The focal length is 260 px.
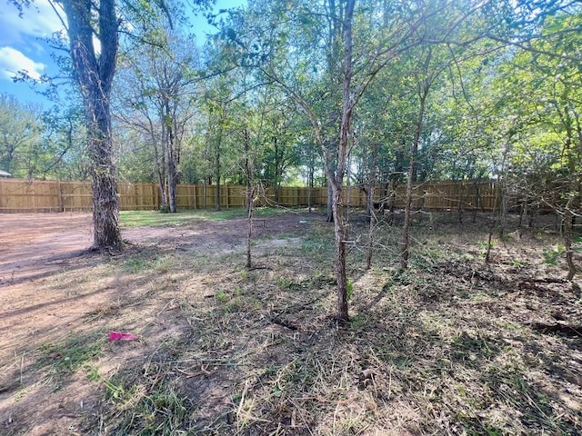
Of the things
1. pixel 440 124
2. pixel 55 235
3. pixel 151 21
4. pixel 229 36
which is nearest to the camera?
pixel 229 36

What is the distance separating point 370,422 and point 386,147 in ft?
19.4

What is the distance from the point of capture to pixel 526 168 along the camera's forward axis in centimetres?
375

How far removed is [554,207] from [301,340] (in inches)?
115

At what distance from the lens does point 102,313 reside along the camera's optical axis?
7.91ft

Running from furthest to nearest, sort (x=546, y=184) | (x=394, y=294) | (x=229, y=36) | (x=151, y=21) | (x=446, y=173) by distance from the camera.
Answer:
(x=446, y=173) > (x=151, y=21) > (x=546, y=184) > (x=394, y=294) > (x=229, y=36)

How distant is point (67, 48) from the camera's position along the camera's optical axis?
4.03 metres

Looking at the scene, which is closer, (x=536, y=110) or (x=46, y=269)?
(x=536, y=110)

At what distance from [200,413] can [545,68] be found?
3.75 meters

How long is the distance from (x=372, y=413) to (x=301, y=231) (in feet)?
20.0

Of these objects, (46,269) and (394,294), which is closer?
(394,294)

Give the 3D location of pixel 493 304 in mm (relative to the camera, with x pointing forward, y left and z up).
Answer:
(2619, -2011, -863)

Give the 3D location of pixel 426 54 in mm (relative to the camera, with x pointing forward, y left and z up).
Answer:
(3094, -1596, 1927)

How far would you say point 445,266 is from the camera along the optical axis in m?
3.91

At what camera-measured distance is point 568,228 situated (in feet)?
9.68

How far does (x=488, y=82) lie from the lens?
4.61 m

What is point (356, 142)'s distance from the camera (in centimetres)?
289

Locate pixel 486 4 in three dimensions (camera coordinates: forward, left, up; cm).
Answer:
(179, -133, 145)

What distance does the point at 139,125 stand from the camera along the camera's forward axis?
45.3 feet

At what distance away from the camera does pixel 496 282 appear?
10.6 ft

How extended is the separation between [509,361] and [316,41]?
327cm

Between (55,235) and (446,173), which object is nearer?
(55,235)

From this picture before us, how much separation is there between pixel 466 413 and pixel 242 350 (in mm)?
1338
